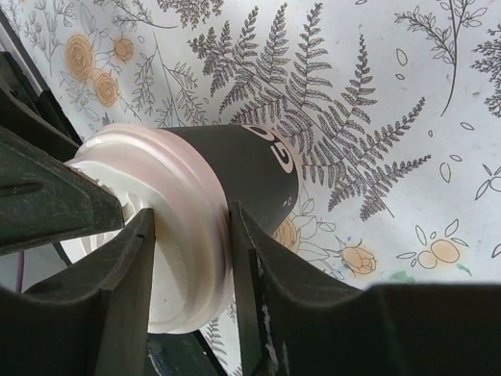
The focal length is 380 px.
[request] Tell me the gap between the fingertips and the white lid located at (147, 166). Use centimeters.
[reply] 2.7cm
